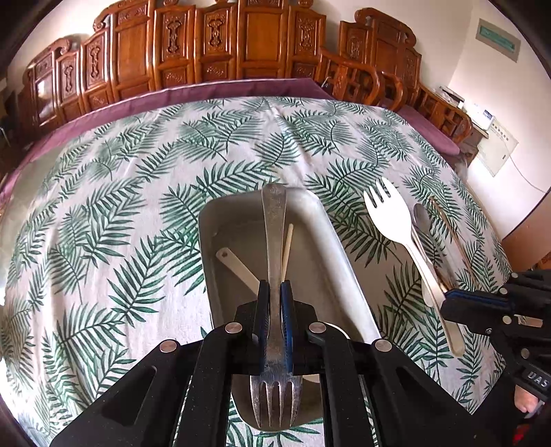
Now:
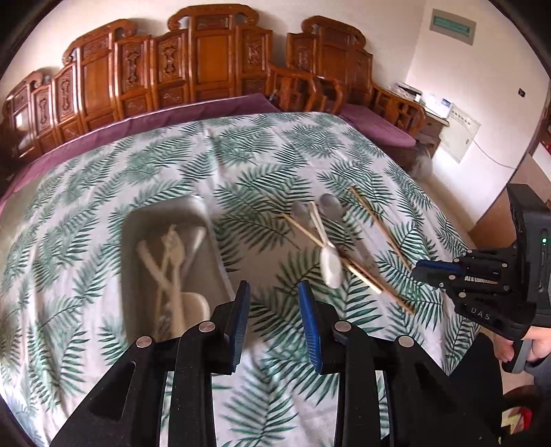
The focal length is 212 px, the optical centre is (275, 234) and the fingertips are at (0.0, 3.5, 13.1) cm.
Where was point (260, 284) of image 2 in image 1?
[371, 302]
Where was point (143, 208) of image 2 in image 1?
[230, 196]
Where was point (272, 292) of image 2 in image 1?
[383, 311]
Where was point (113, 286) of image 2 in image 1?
[176, 300]
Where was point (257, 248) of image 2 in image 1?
[364, 259]
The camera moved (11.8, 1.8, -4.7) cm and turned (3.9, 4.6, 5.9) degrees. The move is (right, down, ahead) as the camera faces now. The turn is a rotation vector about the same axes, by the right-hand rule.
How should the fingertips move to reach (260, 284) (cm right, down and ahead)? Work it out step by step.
In image 1: (371, 302)
Lens distortion: too large to triangulate
Estimated depth ≈ 26.3 cm
Right of the camera ≈ -1.8 cm
Down from the camera ≈ 6.4 cm
Offset = (right, down, depth) − fingertips = (-1.8, 6.4, 26.3) − (0.0, 3.5, 13.1) = (-1.8, 2.9, 13.2) cm
Is that point where the fingertips would close? no
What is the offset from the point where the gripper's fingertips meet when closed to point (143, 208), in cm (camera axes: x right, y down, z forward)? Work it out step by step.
In image 1: (230, 196)
Lens distortion: too large to triangulate
Estimated depth ≈ 25.0 cm
Right of the camera ≈ -18.1 cm
Down from the camera ≈ -3.5 cm
Offset = (right, down, depth) − fingertips = (-18.1, -3.5, 25.0) − (0.0, 3.5, 13.1) = (-18.1, -7.0, 11.9) cm
Is that point where the fingertips would close? no
